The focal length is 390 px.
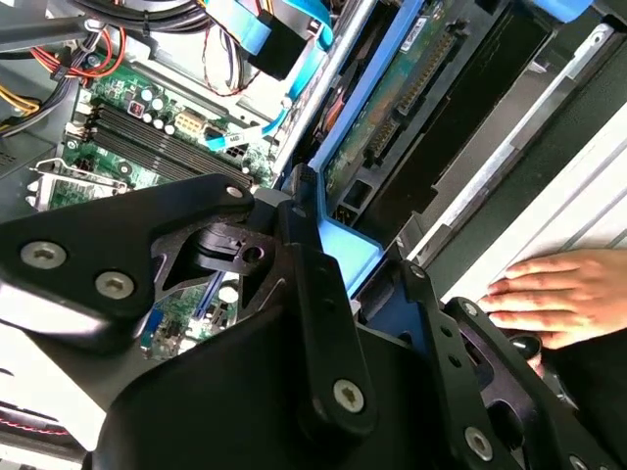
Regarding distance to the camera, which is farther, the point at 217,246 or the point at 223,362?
the point at 217,246

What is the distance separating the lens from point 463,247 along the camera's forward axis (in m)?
0.181

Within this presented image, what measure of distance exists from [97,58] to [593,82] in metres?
0.302

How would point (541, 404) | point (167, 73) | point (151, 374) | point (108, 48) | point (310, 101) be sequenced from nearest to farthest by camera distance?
1. point (151, 374)
2. point (541, 404)
3. point (310, 101)
4. point (108, 48)
5. point (167, 73)

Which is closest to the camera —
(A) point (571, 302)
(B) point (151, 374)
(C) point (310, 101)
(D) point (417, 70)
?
(B) point (151, 374)

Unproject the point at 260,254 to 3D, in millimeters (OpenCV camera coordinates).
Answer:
(-15, 6, 112)

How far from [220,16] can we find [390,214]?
8.4cm

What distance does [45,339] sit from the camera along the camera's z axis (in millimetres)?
63

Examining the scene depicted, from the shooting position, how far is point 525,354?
0.397 m

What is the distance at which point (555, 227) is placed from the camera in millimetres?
379

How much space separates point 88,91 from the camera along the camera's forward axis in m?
0.291

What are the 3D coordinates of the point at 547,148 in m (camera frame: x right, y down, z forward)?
(0.096, -0.035, 0.156)

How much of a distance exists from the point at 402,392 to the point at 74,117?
0.999 ft

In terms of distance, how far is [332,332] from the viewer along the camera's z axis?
0.076 meters

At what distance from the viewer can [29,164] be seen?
0.966 feet

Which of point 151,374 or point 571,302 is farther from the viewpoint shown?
point 571,302

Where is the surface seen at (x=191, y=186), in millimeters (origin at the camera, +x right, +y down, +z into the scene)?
(-32, -12, 102)

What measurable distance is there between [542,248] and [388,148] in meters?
0.336

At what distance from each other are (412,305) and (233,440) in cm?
6.4

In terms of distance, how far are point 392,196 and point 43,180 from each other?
293mm

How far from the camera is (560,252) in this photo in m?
0.386

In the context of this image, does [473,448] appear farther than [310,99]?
No

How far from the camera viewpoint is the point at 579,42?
14.1 centimetres
